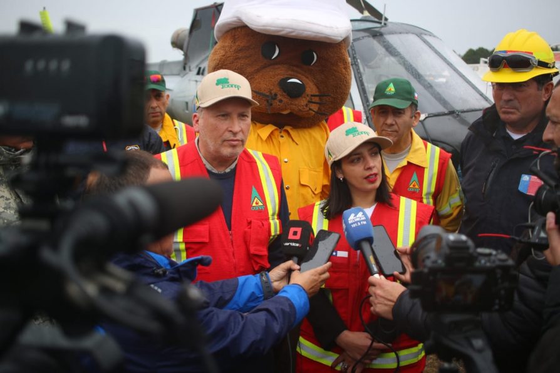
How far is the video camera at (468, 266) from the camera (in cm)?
132.8
